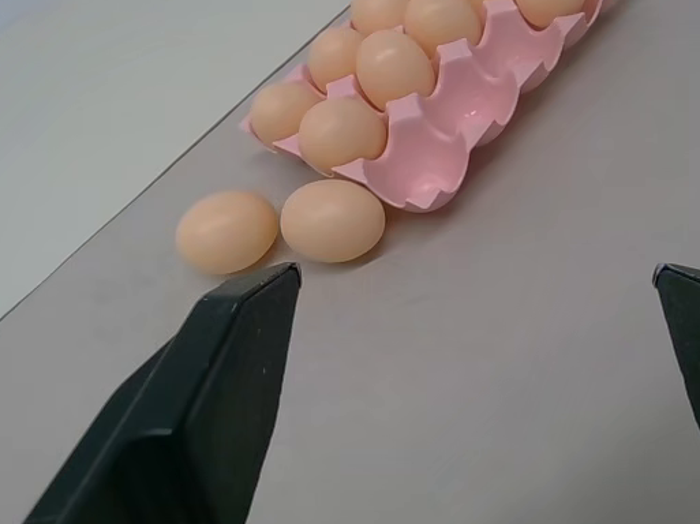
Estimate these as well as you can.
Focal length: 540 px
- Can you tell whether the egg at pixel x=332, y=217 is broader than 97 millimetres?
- no
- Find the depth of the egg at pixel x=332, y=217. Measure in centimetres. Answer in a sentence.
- Relative to the camera, the egg at pixel x=332, y=217 sits at a depth of 24 centimetres.
